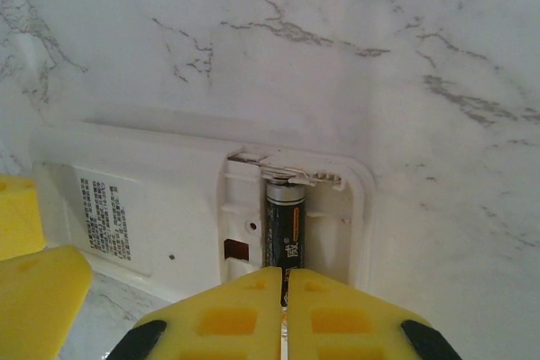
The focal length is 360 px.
If you flipped this picture across its horizontal axis, on which side of the battery seen at (285,230) would the remote control seen at (157,189) be: right or left?
[a] left
[b] right
Answer: a
Turn this picture upside down. Is the remote control seen at (157,189) then on the left or right of the battery seen at (285,230)?
[a] left
[b] right
Answer: b
